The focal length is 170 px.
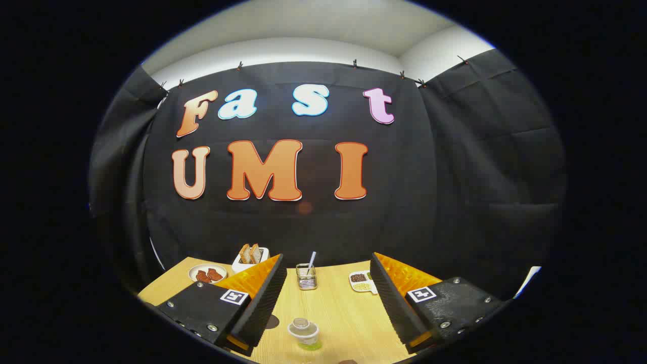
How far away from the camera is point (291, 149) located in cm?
68.0

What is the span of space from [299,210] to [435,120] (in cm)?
99.0

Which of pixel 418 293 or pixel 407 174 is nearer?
pixel 418 293

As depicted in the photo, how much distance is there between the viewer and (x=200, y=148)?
63.6 centimetres

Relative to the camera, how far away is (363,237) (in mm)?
735

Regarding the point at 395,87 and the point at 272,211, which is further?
the point at 395,87

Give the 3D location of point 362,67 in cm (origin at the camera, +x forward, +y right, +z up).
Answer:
(75.1, 21.1, 86.7)

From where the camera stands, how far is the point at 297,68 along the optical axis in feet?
2.287

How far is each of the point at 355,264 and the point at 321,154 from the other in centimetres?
61.2

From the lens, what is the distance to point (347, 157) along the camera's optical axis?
717 millimetres

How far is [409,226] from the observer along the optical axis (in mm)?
759

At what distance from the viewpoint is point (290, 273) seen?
64.9cm

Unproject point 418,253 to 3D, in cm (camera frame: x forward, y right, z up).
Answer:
(76.8, 50.9, -41.9)

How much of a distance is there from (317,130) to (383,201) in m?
0.488

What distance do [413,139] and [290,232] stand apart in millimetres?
824

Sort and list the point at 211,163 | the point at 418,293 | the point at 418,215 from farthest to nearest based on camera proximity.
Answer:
1. the point at 418,215
2. the point at 211,163
3. the point at 418,293

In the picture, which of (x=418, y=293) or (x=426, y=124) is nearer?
(x=418, y=293)

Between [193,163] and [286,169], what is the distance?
52.2 cm

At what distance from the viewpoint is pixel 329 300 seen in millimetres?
444

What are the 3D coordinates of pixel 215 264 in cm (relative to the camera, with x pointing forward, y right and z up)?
(60.3, -57.0, -43.5)

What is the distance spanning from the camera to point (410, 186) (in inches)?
30.06

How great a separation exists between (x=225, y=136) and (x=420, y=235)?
3.810 ft

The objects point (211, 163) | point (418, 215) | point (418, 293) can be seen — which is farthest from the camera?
point (418, 215)
